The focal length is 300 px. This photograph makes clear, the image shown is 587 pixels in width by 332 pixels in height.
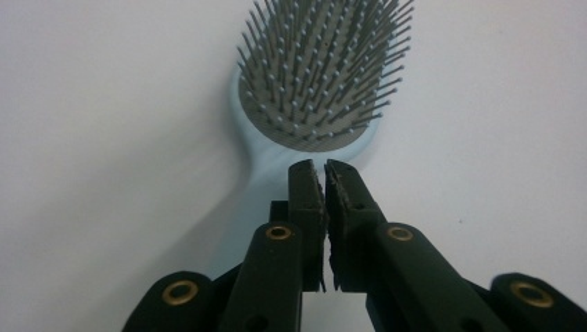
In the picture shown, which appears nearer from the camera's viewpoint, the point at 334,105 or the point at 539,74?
the point at 334,105

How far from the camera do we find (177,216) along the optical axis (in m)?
0.13

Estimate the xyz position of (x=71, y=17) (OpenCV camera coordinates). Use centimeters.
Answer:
(-11.8, -7.9, 15.9)

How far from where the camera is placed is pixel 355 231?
73 millimetres

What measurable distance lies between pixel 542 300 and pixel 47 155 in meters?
0.17

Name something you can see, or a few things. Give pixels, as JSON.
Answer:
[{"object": "hairbrush", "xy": [326, 76]}]

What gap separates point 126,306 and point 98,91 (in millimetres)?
100

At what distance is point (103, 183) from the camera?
5.08 inches

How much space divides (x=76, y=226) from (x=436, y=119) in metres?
0.18

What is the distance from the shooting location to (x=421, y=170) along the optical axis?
0.15 m

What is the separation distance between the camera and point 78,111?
0.459 feet

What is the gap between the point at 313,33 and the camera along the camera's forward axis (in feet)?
0.33

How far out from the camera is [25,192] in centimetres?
12.4

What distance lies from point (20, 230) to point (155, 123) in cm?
6.7

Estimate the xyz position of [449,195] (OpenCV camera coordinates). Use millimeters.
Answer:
(76, 14, 146)

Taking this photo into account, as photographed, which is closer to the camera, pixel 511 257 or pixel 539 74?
pixel 511 257

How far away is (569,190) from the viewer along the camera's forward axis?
156mm

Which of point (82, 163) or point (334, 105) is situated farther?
point (82, 163)
